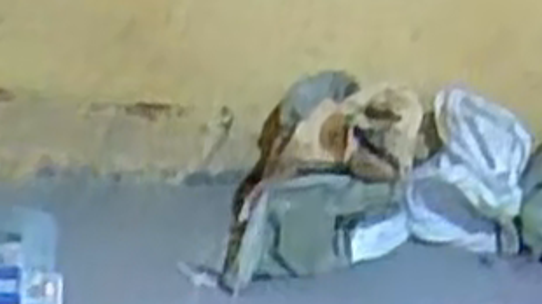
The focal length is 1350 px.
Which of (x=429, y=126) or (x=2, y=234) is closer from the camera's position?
(x=2, y=234)

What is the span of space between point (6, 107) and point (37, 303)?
2204 millimetres

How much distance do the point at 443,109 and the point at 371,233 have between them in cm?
33.1

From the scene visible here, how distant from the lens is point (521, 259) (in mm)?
2845

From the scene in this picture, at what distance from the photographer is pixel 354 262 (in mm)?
2747

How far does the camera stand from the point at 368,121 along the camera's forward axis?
2734 millimetres

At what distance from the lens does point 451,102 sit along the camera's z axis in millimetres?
2899

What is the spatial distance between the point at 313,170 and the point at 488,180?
0.412 meters

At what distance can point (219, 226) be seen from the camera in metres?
2.942

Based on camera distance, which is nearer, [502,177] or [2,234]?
[2,234]

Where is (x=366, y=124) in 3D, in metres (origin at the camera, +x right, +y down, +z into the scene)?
(0.189, -0.055, 2.719)

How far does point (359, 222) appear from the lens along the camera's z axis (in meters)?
2.754

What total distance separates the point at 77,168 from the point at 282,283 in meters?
0.559

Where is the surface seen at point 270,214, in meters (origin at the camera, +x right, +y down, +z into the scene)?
(-0.002, 0.120, 2.636)

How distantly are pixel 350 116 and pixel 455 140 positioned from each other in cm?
24.2

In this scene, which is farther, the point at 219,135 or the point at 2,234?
the point at 219,135

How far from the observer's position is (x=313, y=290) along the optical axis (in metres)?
2.694

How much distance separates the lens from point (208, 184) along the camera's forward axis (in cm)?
295.6

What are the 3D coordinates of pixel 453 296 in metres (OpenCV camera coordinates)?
(0.371, 0.293, 2.831)

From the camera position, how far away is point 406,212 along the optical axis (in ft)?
9.162

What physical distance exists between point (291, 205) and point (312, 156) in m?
0.160
